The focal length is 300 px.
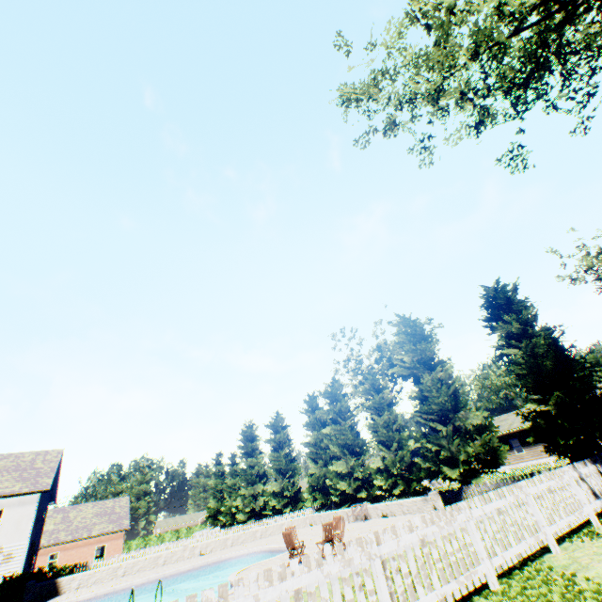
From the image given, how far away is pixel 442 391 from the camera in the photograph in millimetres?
21000

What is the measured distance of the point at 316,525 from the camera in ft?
85.9

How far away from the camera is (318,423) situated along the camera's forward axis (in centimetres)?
3322

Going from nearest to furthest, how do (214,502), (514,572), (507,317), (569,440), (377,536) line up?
1. (377,536)
2. (514,572)
3. (569,440)
4. (507,317)
5. (214,502)

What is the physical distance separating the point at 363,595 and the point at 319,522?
26.8 meters

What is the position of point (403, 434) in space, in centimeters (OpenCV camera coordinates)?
(845, 1092, 2470)

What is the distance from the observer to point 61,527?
133 ft

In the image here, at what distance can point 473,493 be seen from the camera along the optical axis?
18.2m

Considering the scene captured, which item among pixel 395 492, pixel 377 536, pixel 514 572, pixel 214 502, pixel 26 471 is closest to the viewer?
pixel 377 536

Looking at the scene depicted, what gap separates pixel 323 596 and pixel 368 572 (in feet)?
2.91

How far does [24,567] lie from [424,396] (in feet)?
115

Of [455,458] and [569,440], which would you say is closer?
[569,440]

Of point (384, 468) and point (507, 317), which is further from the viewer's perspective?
point (384, 468)

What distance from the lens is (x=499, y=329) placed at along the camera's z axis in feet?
63.3

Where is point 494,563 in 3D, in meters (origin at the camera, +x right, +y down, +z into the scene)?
(3.80, 5.17, 5.92)

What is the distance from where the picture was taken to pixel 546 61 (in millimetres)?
11156

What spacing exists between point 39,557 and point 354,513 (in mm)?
41695

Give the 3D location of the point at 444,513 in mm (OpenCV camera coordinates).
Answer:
(2885, 4267, 6055)

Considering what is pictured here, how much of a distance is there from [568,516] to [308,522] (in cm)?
2553

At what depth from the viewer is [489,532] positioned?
6.34 m

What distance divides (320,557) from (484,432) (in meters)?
21.0

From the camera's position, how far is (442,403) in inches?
822

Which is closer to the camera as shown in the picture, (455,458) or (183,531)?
(455,458)
